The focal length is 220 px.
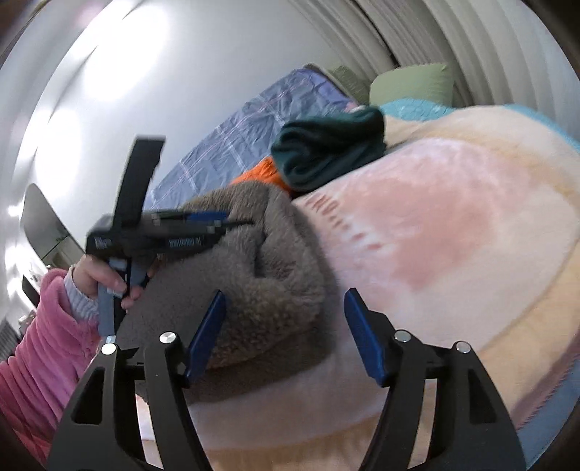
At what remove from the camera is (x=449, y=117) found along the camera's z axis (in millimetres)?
295

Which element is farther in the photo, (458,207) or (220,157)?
(220,157)

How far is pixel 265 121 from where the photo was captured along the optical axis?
1.084 metres

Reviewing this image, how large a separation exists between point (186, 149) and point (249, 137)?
0.462 metres

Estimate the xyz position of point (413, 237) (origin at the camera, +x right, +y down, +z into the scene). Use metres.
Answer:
(0.114, 0.000, 0.181)

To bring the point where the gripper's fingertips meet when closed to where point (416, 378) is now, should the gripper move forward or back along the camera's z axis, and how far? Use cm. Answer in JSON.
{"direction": "back", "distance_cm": 7.6}

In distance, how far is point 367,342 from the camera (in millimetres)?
83

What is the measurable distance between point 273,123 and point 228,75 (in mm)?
496

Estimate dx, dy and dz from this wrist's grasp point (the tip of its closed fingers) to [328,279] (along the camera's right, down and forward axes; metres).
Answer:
(0.040, 0.006, 0.089)

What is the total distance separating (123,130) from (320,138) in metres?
1.579

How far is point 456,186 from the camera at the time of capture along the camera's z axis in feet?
0.598

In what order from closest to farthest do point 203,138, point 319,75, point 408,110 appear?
point 408,110
point 319,75
point 203,138

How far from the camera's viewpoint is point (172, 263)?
178 millimetres

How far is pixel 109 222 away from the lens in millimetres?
151

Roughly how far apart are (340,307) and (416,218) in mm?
113

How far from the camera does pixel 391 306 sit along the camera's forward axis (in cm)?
15.3

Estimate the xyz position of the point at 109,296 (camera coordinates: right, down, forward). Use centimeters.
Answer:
(-18.1, 6.0, 16.7)

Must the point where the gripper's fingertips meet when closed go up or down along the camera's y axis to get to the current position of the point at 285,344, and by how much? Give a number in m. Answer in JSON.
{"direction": "down", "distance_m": 0.056}

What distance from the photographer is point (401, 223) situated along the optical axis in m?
0.202

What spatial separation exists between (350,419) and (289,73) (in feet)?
4.659

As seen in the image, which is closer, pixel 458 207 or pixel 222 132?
pixel 458 207

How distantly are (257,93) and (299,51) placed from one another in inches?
16.00

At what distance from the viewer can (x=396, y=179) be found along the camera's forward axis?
0.255 meters

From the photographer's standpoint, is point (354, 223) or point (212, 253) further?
point (354, 223)

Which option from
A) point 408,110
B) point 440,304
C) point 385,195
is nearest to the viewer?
point 440,304

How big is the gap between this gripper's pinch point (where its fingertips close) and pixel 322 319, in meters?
0.076

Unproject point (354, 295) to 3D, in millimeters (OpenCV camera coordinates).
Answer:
(35, 30, 110)
